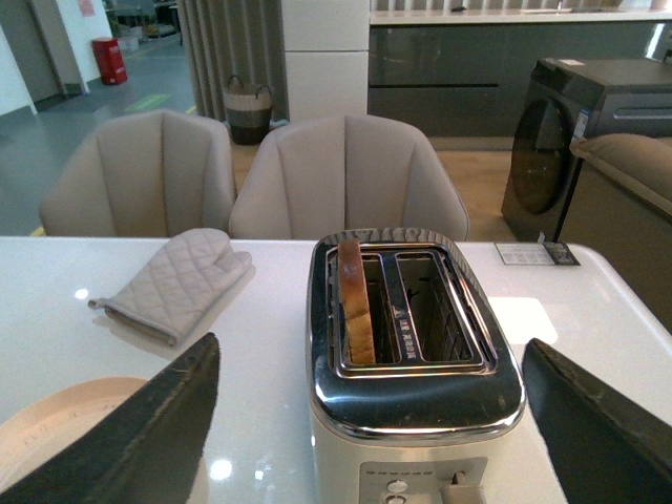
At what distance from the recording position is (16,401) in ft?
1.638

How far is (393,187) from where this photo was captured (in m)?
0.931

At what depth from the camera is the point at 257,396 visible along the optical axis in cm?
51.1

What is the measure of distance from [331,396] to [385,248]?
193 mm

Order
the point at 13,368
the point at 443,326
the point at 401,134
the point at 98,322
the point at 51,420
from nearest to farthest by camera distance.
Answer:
1. the point at 443,326
2. the point at 51,420
3. the point at 13,368
4. the point at 98,322
5. the point at 401,134

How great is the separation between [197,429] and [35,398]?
1.811 feet

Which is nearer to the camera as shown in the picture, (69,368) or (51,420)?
(51,420)

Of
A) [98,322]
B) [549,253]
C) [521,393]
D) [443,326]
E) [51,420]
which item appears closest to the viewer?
[521,393]

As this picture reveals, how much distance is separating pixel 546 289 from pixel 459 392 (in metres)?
0.491

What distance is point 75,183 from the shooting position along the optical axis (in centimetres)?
96.2

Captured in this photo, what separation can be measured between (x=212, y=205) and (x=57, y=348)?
0.441 metres

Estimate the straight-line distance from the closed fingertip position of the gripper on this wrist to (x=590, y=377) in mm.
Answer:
47

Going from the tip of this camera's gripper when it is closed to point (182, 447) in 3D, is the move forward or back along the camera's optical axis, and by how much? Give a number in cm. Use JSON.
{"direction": "back", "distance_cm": 2.0}

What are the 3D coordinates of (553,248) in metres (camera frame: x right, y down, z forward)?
(0.412, -0.016, 0.786)

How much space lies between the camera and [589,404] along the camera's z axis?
3.02 inches

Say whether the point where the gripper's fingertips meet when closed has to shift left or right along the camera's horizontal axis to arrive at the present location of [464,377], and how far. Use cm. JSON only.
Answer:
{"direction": "right", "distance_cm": 8.2}

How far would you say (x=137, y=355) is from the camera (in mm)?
568

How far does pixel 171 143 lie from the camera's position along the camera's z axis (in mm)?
981

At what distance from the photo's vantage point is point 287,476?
1.397ft

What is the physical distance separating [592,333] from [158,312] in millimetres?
627

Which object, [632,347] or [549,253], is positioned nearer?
[632,347]

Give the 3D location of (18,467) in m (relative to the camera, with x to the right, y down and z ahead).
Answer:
(-0.319, 0.212, 0.417)

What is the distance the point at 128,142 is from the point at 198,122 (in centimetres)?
18.5

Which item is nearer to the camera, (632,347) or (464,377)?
(464,377)

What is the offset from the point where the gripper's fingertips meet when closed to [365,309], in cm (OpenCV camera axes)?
(1.5, 1.7, 21.5)

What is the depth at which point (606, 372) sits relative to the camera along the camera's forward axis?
21.40 inches

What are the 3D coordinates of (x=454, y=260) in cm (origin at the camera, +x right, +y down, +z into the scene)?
(11.8, 0.4, 41.6)
